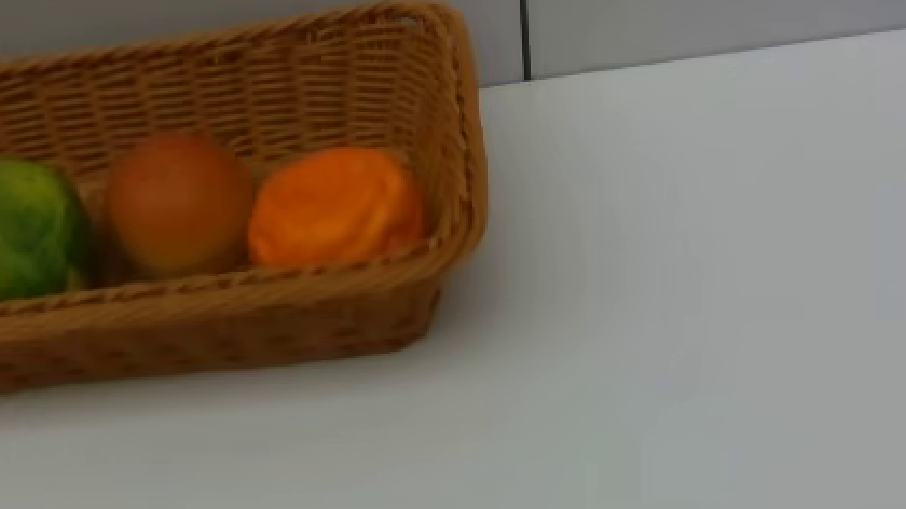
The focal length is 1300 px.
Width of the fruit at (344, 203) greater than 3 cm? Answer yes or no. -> yes
